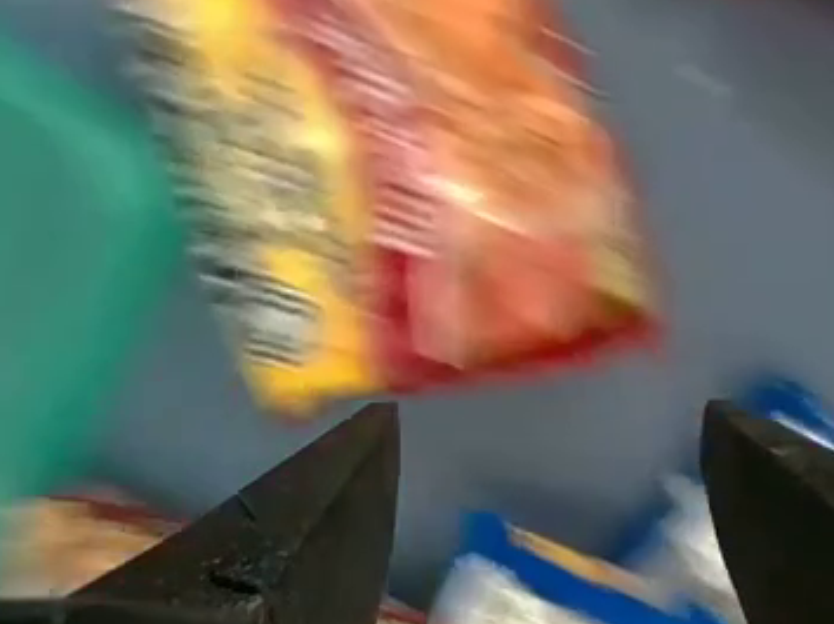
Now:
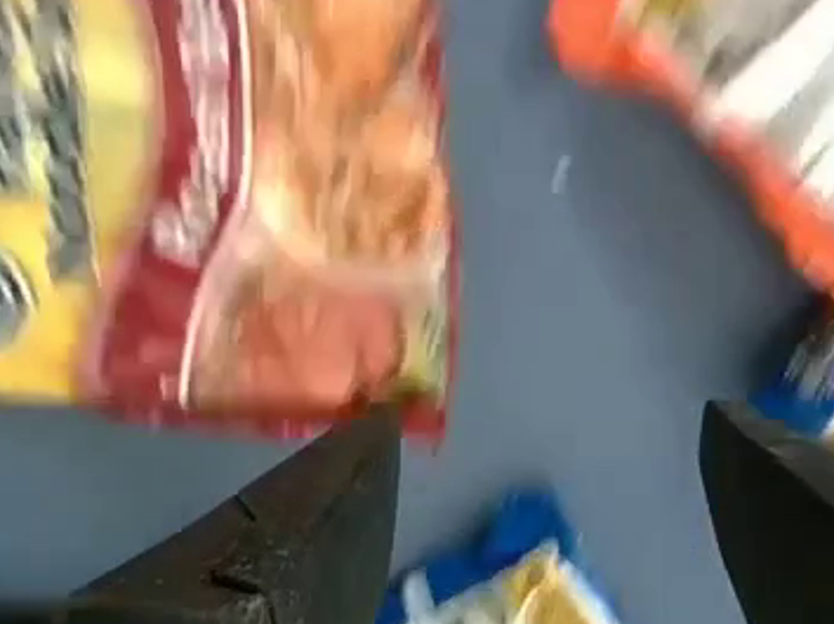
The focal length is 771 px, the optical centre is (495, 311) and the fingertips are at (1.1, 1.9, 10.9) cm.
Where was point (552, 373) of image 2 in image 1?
[758, 260]
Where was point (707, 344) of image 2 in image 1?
out of view
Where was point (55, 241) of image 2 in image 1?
[327, 268]
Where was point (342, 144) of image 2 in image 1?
[497, 126]
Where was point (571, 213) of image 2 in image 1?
[729, 109]
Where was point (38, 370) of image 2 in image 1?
[344, 366]
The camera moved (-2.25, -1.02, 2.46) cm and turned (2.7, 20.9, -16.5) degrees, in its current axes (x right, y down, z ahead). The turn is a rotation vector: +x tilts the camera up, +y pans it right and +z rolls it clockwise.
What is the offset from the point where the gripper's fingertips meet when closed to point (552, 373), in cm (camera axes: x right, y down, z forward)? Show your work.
Match in image 1: (758, 260)
Lens distortion: small
With the camera's turn undone = (758, 260) rotated by (-2.7, -20.9, 16.5) degrees = (469, 331)
Disparity in x = 469 - 552 = -83 px
Pixels from centre = 469 - 495 = -26 px
Depth = (focal length * move right - pixels from centre * move ahead) / disparity = (771 * (-2.25) - (-26) * 2.46) / (-83) = (-1734.75 - (-63.96)) / (-83) = -1670.79 / (-83) = 20.1 cm
Right of the camera = (x - centre x) * depth / focal length = (552 - 495) * 20.1 / 771 = 1.5 cm
Down from the camera = (y - centre y) * depth / focal length = (373 - 311) * 20.1 / 771 = 1.6 cm
From the fingertips = (right, down, depth) - fingertips = (1.5, 1.6, 20.1) - (1.1, 1.9, 10.9) = (0.4, -0.3, 9.2) cm
Would the fingertips close on that exact spot? no
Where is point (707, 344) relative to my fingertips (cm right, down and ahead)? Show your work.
Match in image 1: out of view, so can't triangulate
Depth ≈ 21.8 cm
Right of the camera = (x - centre x) * depth / focal length = (707 - 495) * 21.8 / 771 = 6.0 cm
Down from the camera = (y - centre y) * depth / focal length = (344 - 311) * 21.8 / 771 = 0.9 cm
From the fingertips = (right, down, depth) - fingertips = (6.0, 0.9, 21.8) - (1.1, 1.9, 10.9) = (4.9, -1.0, 10.9) cm
Would the fingertips close on that exact spot? no
